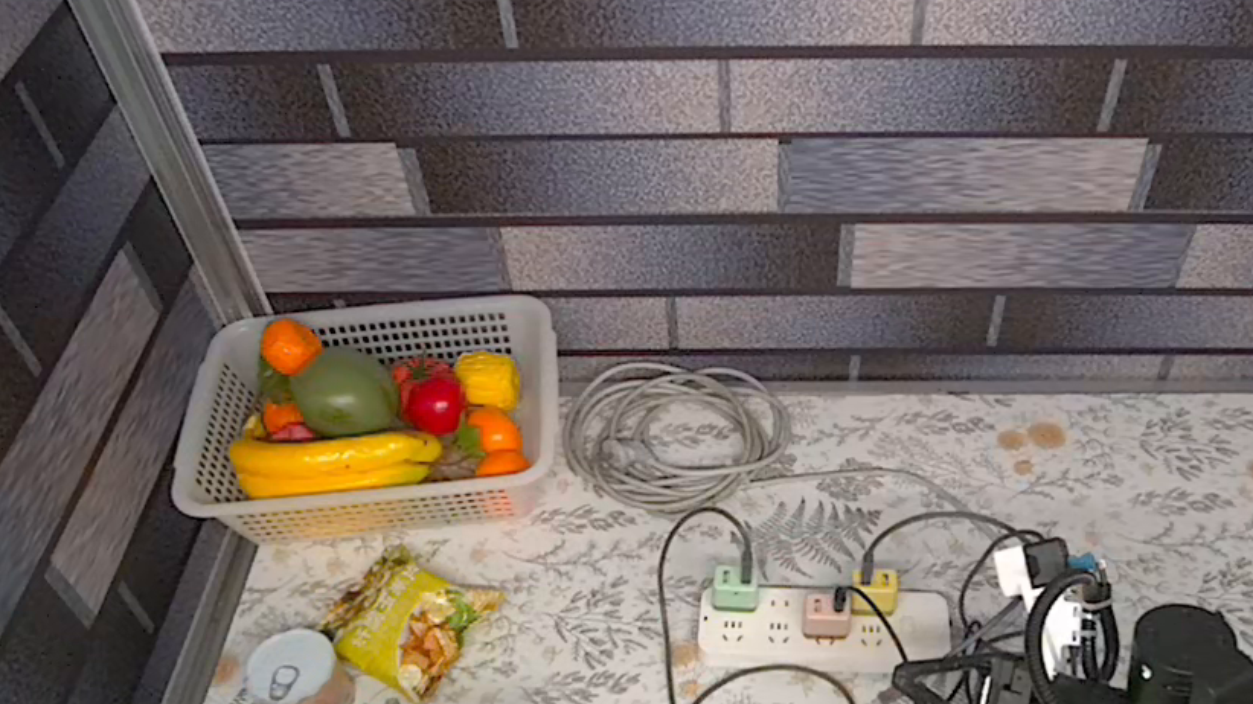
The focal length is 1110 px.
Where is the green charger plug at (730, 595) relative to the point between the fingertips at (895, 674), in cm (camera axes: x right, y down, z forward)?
-12.0, -3.5, 21.8
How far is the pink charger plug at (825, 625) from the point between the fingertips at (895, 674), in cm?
21.8
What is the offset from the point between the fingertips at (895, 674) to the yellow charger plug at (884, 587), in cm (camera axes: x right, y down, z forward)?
1.7, -4.2, 21.2
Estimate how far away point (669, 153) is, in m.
1.054
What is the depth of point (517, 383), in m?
1.193
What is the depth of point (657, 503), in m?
1.121
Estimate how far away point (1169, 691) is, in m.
0.631
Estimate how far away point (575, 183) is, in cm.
108.2
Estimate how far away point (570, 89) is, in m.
1.002
